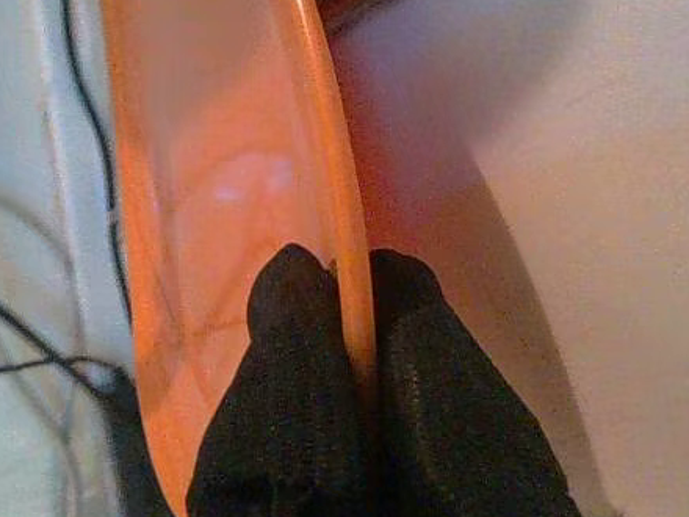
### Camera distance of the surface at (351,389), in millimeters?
The depth is 70 millimeters.

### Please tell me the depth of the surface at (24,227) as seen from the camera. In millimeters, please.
401 millimeters.

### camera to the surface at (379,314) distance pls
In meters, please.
Around 0.078 meters.

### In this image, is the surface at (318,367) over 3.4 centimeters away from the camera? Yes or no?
Yes

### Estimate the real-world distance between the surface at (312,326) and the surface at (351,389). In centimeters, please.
The distance is about 0.9 centimeters.

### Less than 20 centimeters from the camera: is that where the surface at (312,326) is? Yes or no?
Yes

